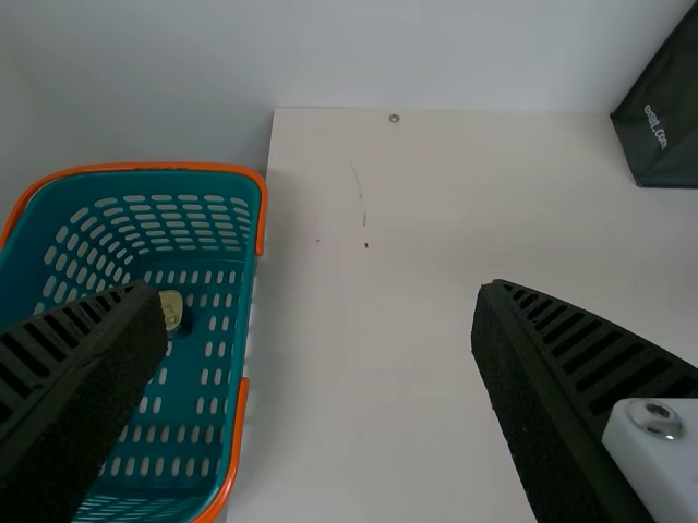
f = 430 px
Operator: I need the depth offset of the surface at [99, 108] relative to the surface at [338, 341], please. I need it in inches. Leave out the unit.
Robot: 6.1
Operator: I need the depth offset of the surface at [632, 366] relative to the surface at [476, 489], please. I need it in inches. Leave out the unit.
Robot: -12.0
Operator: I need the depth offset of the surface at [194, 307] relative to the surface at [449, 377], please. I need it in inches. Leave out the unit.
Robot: 7.1
